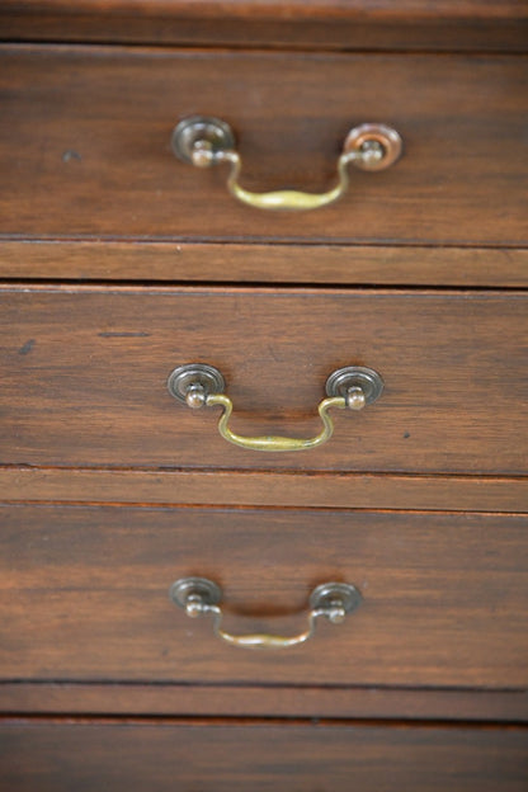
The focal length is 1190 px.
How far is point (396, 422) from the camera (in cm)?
71.8
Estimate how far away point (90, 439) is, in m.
0.733
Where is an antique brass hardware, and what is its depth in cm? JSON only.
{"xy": [222, 149], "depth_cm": 61.2}
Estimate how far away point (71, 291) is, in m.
0.665
